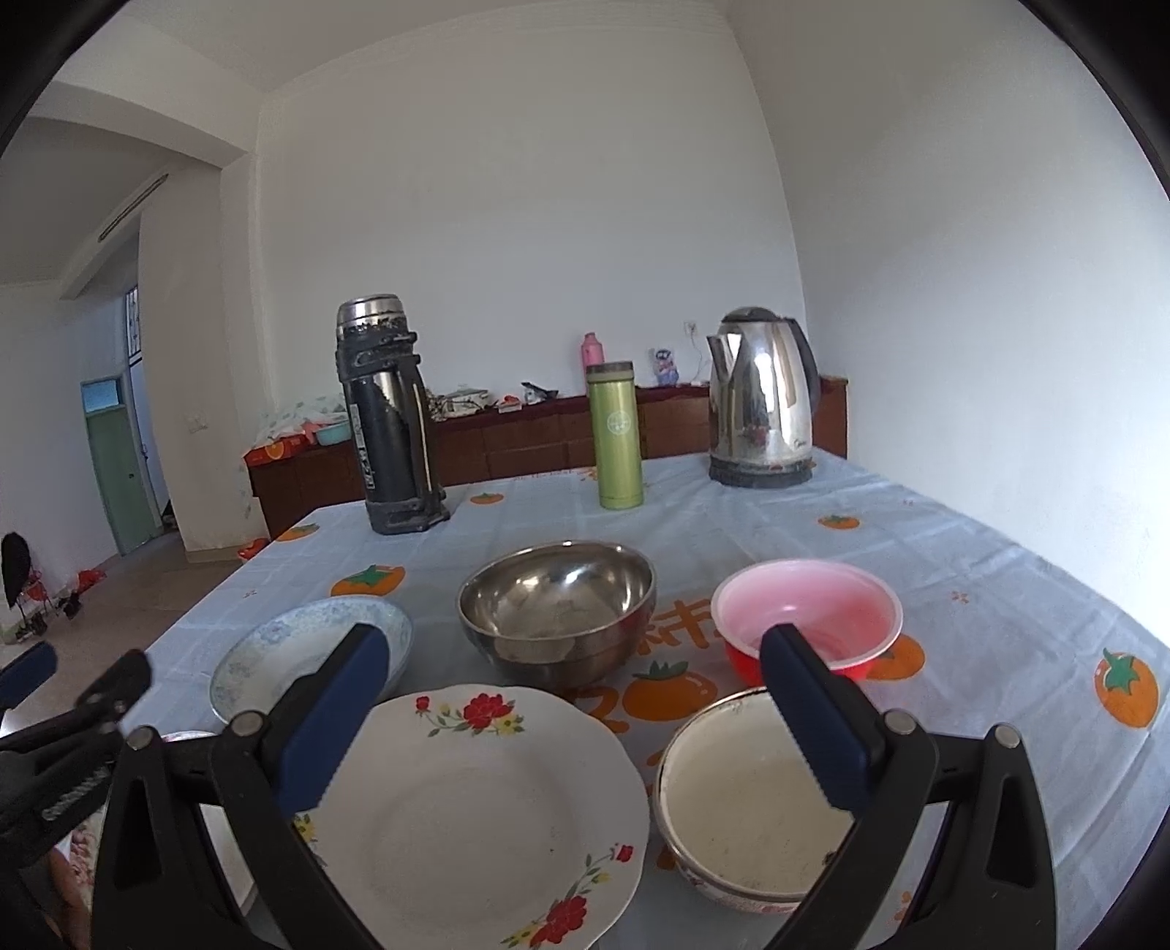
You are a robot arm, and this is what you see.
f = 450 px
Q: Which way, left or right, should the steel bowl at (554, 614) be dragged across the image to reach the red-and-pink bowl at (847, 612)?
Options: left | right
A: right
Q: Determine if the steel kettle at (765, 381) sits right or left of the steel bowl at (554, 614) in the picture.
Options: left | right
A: right
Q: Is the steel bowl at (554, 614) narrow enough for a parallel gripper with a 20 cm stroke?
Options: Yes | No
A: Yes
